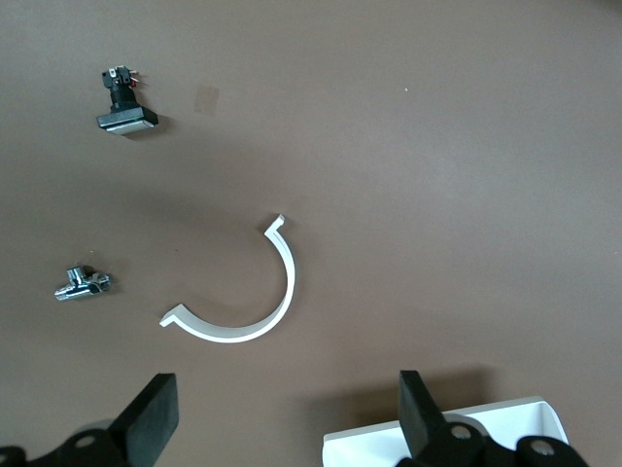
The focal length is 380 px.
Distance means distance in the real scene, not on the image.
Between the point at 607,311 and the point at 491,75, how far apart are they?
0.330 m

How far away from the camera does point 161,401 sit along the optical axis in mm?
136

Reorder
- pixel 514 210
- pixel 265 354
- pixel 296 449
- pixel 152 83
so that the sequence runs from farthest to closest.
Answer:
1. pixel 296 449
2. pixel 265 354
3. pixel 514 210
4. pixel 152 83

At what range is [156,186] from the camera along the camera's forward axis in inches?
16.82

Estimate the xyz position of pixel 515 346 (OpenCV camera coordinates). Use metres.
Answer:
(0.259, 0.140, 0.481)

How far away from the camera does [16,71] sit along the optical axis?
396mm

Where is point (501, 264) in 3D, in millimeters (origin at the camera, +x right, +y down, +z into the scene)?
(228, 32, 454)

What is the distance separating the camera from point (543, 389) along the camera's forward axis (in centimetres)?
49.6

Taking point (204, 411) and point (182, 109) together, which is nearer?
point (182, 109)

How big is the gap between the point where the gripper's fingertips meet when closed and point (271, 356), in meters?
0.331

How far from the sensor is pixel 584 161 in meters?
0.427

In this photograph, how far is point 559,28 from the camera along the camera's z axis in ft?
1.288

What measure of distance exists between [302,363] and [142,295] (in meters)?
0.217

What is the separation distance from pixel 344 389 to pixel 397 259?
0.188 meters

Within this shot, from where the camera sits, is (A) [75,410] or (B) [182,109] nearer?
(B) [182,109]

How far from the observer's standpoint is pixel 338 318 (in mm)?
468

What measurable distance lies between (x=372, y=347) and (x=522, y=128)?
31.1cm

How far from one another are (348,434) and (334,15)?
1.556ft

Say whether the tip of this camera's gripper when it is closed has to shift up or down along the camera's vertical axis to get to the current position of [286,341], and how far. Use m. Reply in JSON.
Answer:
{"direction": "down", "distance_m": 0.069}

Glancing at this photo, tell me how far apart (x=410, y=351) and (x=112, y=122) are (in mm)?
433

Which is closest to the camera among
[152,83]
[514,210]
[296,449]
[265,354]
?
[152,83]

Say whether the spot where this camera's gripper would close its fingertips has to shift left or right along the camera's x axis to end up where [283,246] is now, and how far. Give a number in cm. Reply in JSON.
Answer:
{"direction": "left", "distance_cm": 2.4}

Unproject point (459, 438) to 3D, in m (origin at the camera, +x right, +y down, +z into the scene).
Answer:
(0.039, 0.054, 0.101)

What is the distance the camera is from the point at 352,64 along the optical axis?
0.399 m

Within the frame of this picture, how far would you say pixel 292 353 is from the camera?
479mm

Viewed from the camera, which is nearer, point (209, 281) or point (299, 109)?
point (299, 109)

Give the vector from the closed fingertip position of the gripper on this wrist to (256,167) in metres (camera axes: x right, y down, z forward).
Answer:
(-0.055, -0.141, 0.260)
